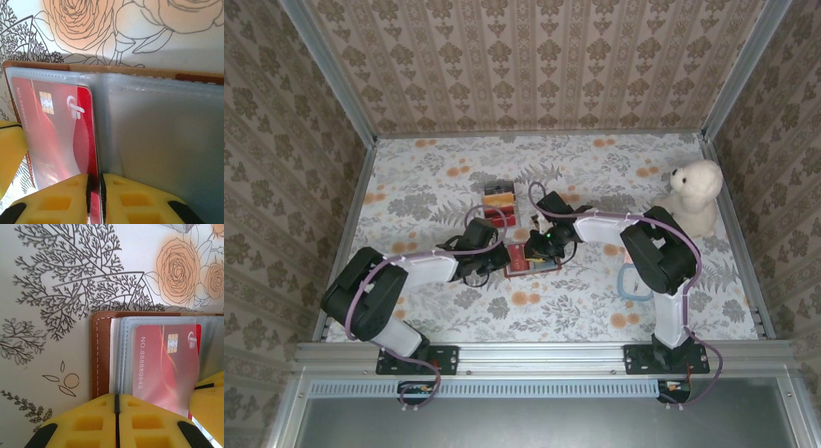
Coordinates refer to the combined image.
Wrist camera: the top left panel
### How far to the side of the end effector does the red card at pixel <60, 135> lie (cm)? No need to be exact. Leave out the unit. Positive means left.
2

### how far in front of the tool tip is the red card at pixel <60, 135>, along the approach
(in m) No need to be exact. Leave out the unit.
0.03

